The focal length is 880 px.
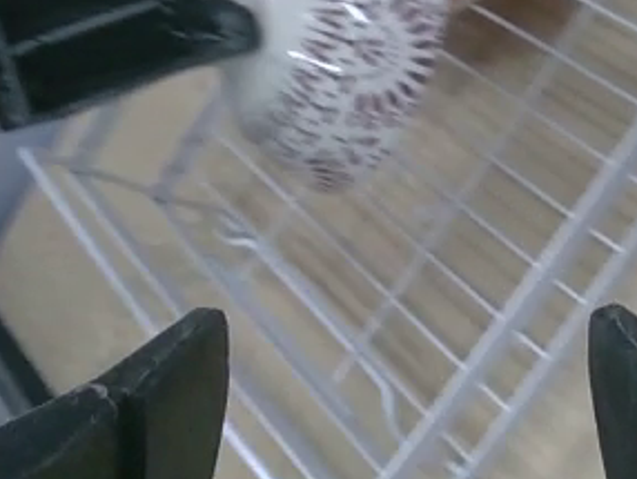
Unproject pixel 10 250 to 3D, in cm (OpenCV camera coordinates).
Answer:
(-23.3, 0.8, 69.4)

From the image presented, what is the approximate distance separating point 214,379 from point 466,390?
0.18m

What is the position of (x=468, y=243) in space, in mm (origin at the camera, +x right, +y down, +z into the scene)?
(76, 2, 436)

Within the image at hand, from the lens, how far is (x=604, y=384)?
132 mm

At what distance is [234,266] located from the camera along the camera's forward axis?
0.54 meters

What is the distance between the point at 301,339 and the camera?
49.1cm

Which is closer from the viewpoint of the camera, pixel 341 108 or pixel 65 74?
pixel 65 74

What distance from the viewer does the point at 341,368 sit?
18.38 inches

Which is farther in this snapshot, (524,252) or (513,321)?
(524,252)

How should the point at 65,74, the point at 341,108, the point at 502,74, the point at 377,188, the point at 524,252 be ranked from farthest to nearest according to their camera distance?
the point at 377,188, the point at 502,74, the point at 524,252, the point at 341,108, the point at 65,74

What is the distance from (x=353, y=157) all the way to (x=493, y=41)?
183 millimetres

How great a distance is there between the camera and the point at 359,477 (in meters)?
0.45

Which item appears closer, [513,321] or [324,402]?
[513,321]

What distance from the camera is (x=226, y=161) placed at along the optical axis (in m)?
0.56

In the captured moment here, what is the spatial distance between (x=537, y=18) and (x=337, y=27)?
0.19 m

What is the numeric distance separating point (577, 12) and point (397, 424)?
226 millimetres

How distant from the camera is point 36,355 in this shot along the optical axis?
0.64 m

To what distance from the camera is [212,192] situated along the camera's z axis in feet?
1.85

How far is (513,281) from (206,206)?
221mm

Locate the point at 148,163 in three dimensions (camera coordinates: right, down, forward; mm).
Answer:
(-114, -52, 610)

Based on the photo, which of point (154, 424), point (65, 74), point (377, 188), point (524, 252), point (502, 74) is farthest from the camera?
point (377, 188)

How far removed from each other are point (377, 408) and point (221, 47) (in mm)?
226

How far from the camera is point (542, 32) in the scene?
0.44 metres
